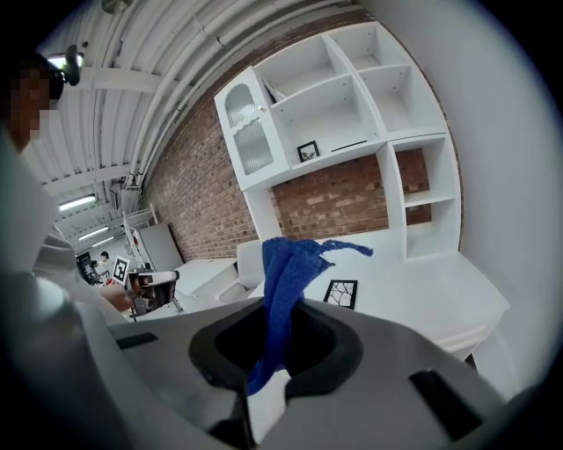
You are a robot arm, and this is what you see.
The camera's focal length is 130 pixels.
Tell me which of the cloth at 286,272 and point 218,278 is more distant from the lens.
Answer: point 218,278
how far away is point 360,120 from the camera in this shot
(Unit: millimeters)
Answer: 507
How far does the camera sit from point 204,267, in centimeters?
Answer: 133.6
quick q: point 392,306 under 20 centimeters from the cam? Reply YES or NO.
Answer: NO.
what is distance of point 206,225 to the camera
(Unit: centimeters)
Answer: 143.6
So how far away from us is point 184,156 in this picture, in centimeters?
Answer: 125.6
